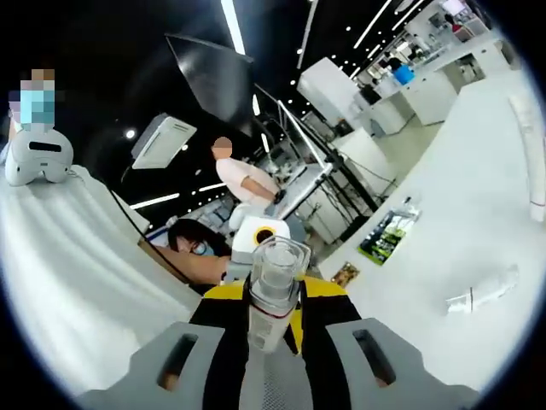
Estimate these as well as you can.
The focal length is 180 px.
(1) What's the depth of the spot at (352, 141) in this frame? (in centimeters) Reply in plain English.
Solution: The spot at (352, 141) lies at roughly 174 centimeters from the camera.
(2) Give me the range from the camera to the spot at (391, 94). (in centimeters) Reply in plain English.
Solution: The spot at (391, 94) lies at roughly 223 centimeters from the camera.
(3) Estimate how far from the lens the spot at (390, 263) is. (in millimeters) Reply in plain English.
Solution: The spot at (390, 263) sits 286 millimeters from the camera.
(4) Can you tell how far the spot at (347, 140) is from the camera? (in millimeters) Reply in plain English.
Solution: In this image, the depth of the spot at (347, 140) is roughly 1815 millimeters.
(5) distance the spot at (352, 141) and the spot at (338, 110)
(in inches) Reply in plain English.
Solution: A string stretched from the spot at (352, 141) to the spot at (338, 110) would measure 108 inches.
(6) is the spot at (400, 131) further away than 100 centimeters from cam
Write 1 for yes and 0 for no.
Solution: 1
